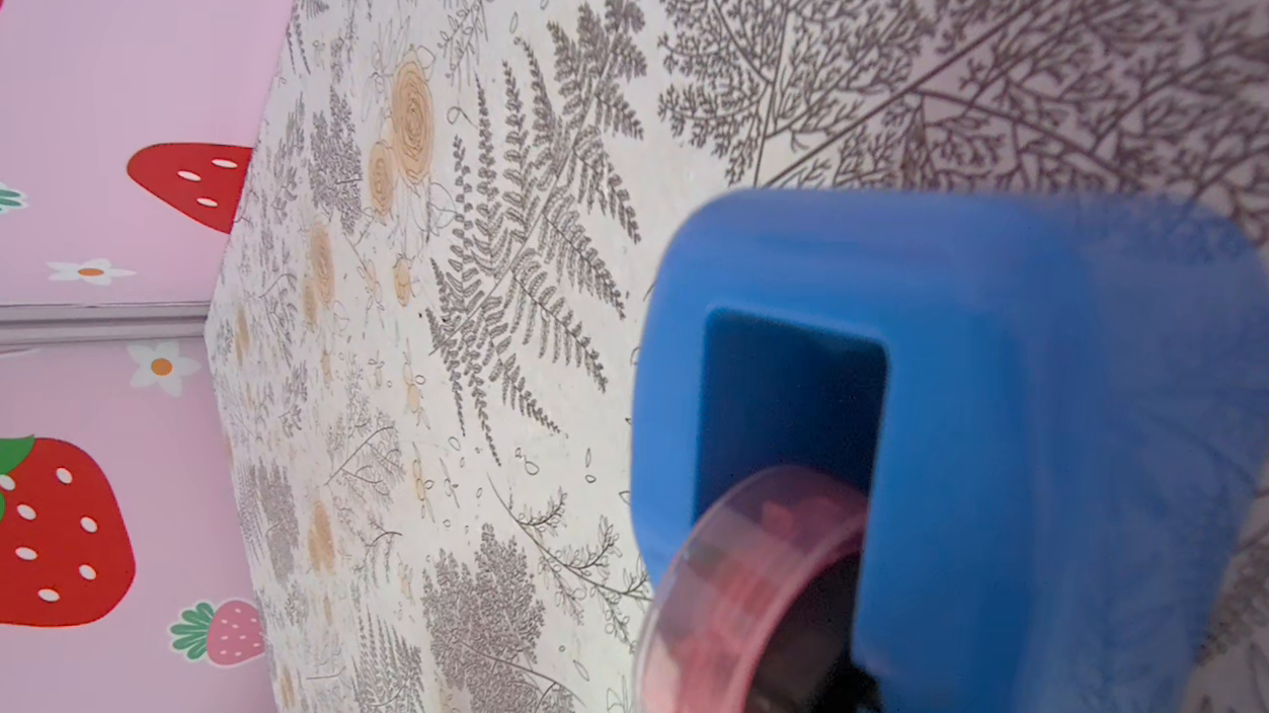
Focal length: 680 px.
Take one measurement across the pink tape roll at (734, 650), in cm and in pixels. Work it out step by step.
Real size ≈ 2.1 cm
Opposite edges: (642, 635), (837, 662)
Size in pixels = √((837 − 642)² + (662 − 635)²) = 197 px
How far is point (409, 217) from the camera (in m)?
0.258
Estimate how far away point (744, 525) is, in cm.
7.1
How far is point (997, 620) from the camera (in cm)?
5.4
